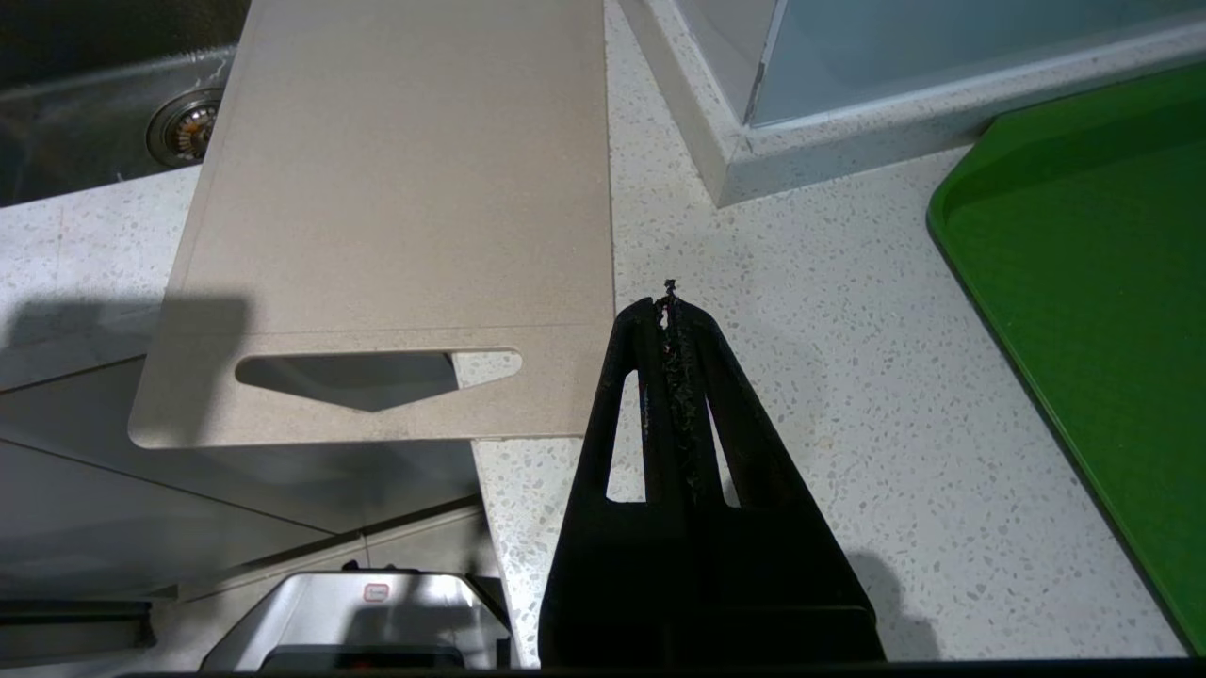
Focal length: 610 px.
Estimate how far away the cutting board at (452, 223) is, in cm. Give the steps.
Actual span ≈ 25.0 cm
Opposite edges: (187, 223), (610, 223)
Span in the image = 610 - 187 = 423 px
Depth = focal length · actual span / span in the image = 610 · 25.0 / 423 = 36.1 cm
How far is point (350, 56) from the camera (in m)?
0.414
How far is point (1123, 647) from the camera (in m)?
0.252
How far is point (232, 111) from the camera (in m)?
0.392
